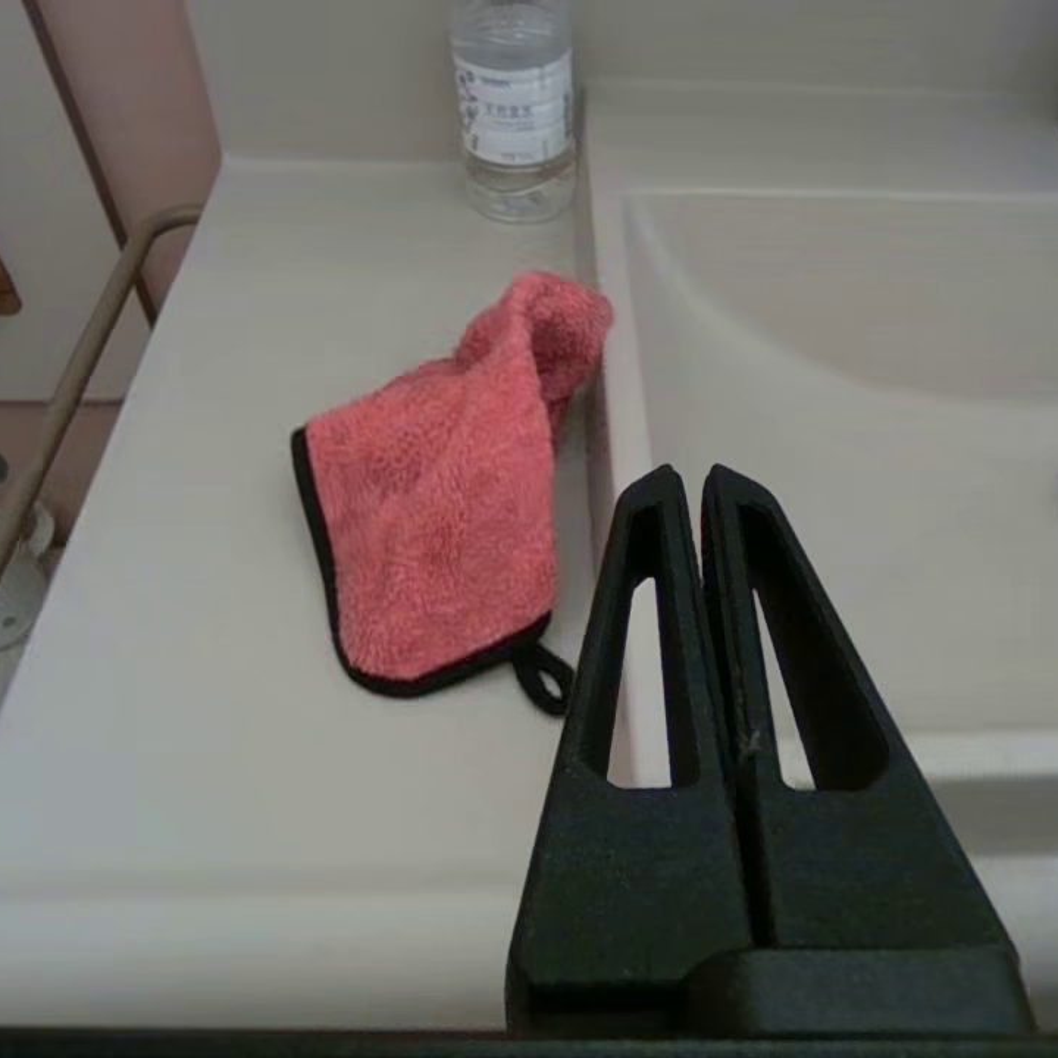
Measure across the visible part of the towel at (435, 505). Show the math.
Real size ≈ 14.4 cm
Endpoints: (411, 695), (457, 344)
Size in the image = √((457 - 411)² + (695 - 344)²) = 354 px
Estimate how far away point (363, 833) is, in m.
0.328
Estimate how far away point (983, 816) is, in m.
0.309
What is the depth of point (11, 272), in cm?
69.0
